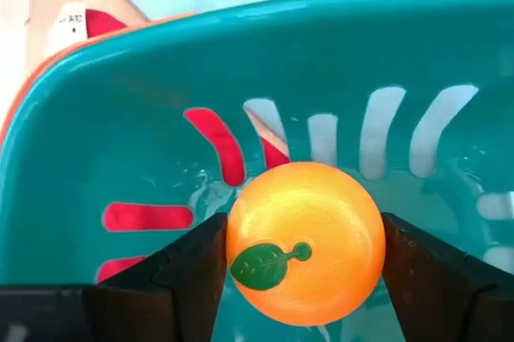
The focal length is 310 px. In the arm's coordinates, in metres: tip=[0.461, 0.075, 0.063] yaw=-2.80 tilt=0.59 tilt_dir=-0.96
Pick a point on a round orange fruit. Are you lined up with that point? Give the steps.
Round orange fruit: at (306, 229)
Going straight down, the gripper lands at: (305, 228)
Error right in the image ≈ 0.002 m
Error up in the image ≈ -0.002 m
Image right, in the arm's axes = (cos(yaw), sin(yaw)) = (cos(-2.80), sin(-2.80)) = (-0.942, -0.335)
Image up, in the arm's axes = (-sin(yaw), cos(yaw)) = (0.335, -0.942)
Move = error right · image right + error up · image up = 0.002 · (-0.942, -0.335) + (-0.002) · (0.335, -0.942) = (-0.003, 0.001) m
Target = tip + move = (0.461, 0.075) + (-0.003, 0.001) = (0.458, 0.076) m
Length of the move = √((-0.003)² + 0.001²) = 0.003 m
Lined up (within 0.02 m)? 0.003 < 0.02, so yes
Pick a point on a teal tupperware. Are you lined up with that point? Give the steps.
Teal tupperware: at (412, 91)
Going straight down, the gripper lands at: (305, 228)
Error right in the image ≈ 0.042 m
Error up in the image ≈ 0.052 m
Image right, in the arm's axes = (cos(yaw), sin(yaw)) = (cos(-2.80), sin(-2.80)) = (-0.942, -0.335)
Image up, in the arm's axes = (-sin(yaw), cos(yaw)) = (0.335, -0.942)
Move = error right · image right + error up · image up = 0.042 · (-0.942, -0.335) + 0.052 · (0.335, -0.942) = (-0.022, -0.063) m
Target = tip + move = (0.461, 0.075) + (-0.022, -0.063) = (0.439, 0.012) m
Length of the move = √((-0.022)² + (-0.063)²) = 0.067 m
Lined up (within 0.02 m)? 0.067 ≥ 0.02, so no
